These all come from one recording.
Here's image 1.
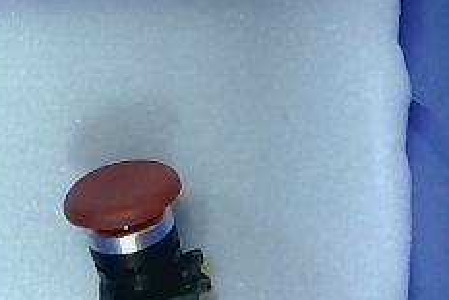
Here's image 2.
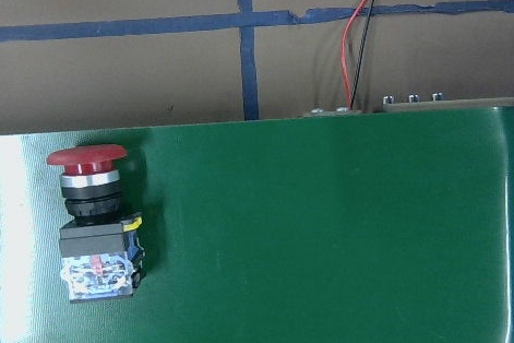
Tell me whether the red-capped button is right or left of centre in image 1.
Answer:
Left.
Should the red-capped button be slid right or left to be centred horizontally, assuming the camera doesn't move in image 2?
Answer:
Right.
